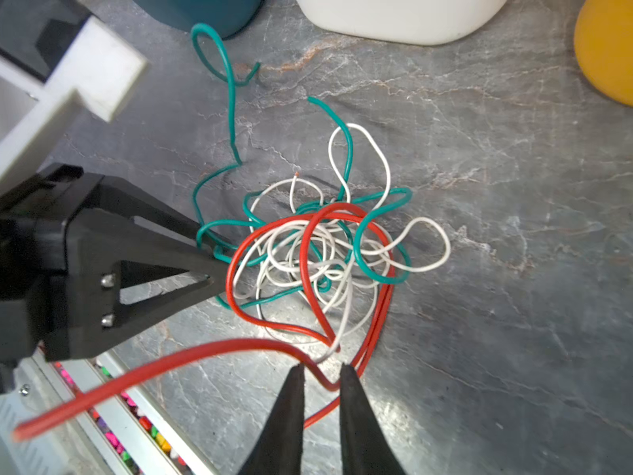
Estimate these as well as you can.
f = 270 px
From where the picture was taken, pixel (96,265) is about 11.6 centimetres away.
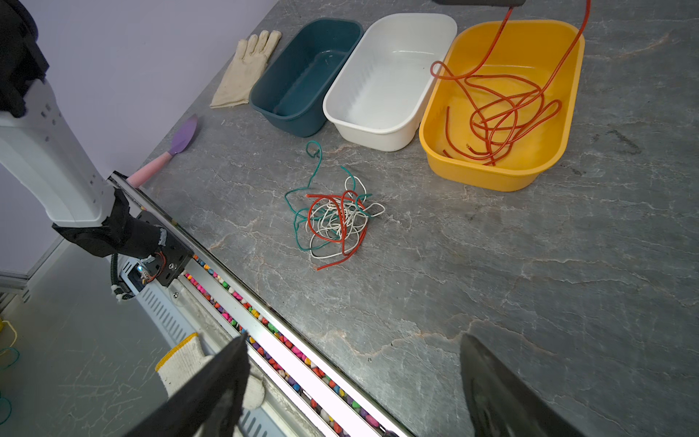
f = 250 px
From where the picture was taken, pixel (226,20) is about 70.1 centimetres away.
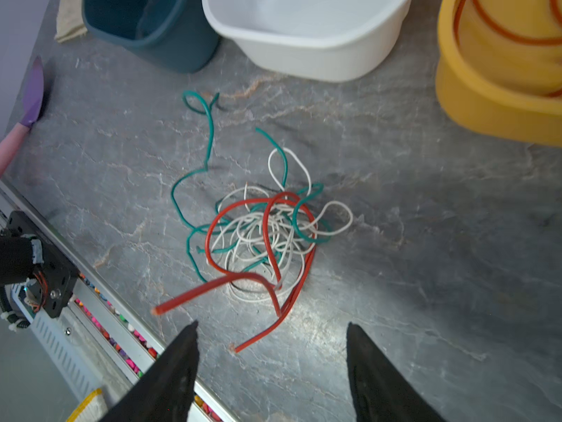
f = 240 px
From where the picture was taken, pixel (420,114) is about 18.3 centimetres away.
